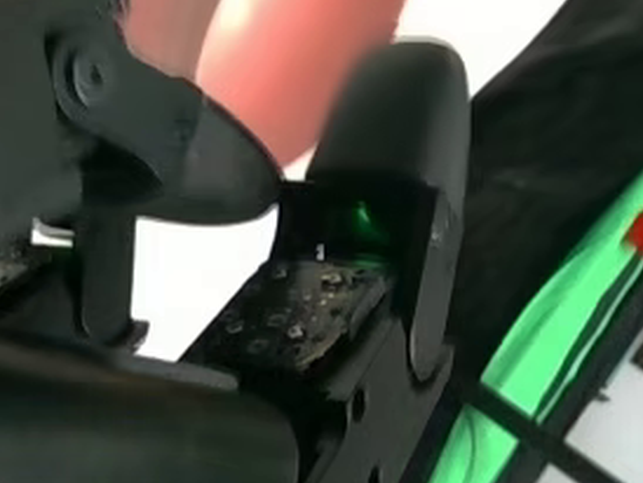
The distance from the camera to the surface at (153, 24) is 28.6 cm.
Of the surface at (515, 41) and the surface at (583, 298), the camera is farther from the surface at (583, 298).
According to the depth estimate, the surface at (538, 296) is 95.8 cm from the camera.
